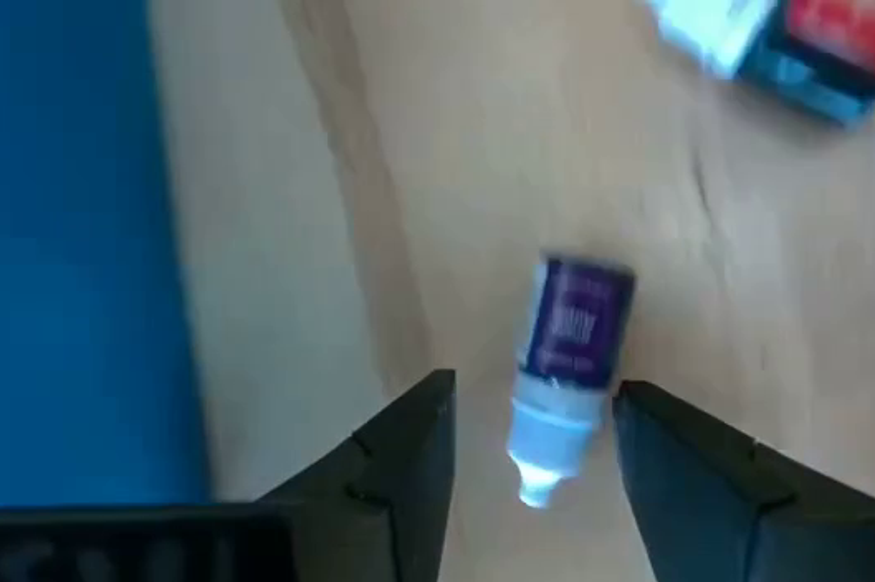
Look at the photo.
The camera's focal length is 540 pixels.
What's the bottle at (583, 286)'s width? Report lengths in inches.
0.7 inches
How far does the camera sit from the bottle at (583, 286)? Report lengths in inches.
3.9 inches
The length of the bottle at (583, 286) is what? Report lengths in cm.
5.3 centimeters
